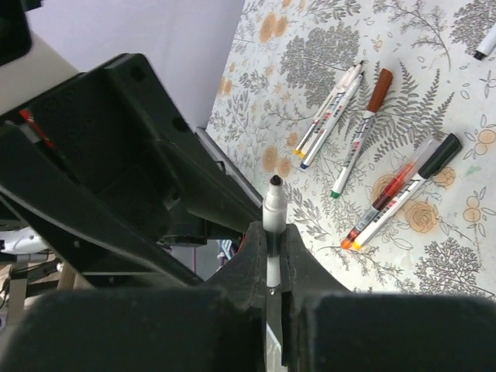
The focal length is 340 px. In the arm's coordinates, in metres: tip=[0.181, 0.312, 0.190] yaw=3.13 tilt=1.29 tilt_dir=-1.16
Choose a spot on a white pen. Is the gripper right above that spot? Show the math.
White pen: at (273, 213)
Spot straight below the gripper: (476, 238)
Error right in the picture: about 0.024 m, ignoring height (the point only appears left of the landing spot because of the viewpoint)
Error up in the picture: about 0.003 m
Picture right, in the arm's axes = (cos(yaw), sin(yaw)) = (cos(3.13), sin(3.13)) = (-1.000, 0.012)
Picture up, in the arm's axes = (-sin(yaw), cos(yaw)) = (-0.012, -1.000)
Move = error right * picture right + error up * picture up = 0.024 * (-1.000, 0.012) + 0.003 * (-0.012, -1.000) = (-0.024, -0.003) m
Target = tip + move = (0.181, 0.312) + (-0.024, -0.003) = (0.157, 0.309) m
Length of the move = sqrt((-0.024)^2 + (-0.003)^2) = 0.024 m
Lined up (within 0.02 m)? 0.024 >= 0.02, so no
